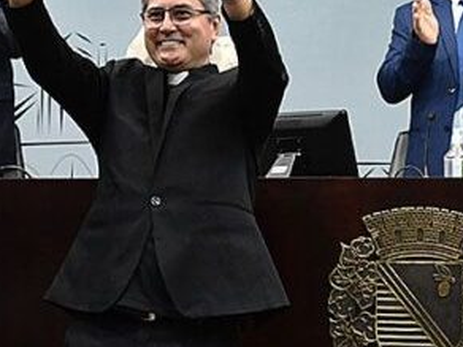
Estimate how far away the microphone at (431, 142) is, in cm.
407.0
